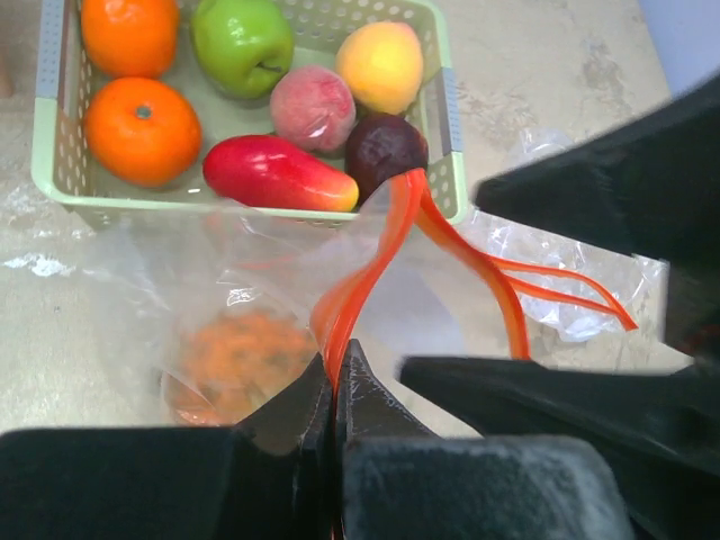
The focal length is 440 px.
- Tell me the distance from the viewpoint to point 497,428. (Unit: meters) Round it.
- 0.12 m
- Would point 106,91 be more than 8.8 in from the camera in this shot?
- Yes
